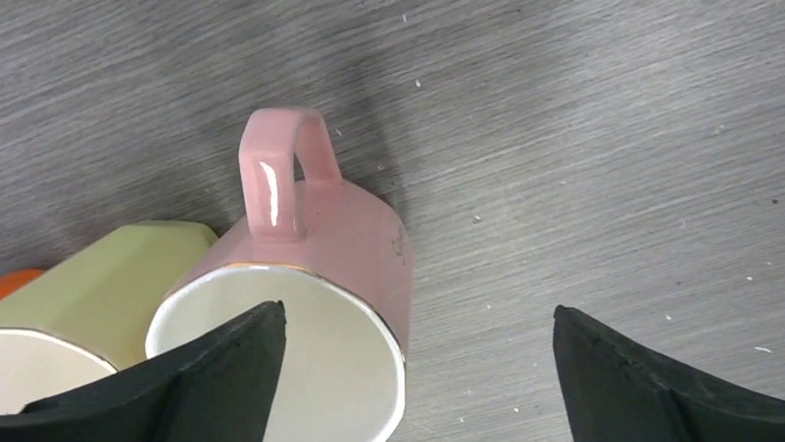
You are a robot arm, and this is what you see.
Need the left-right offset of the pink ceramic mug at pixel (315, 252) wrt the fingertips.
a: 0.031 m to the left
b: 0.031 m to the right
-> a
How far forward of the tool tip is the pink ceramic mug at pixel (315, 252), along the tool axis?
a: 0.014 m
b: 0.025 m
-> a
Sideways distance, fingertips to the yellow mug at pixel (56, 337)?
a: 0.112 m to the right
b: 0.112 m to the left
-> b
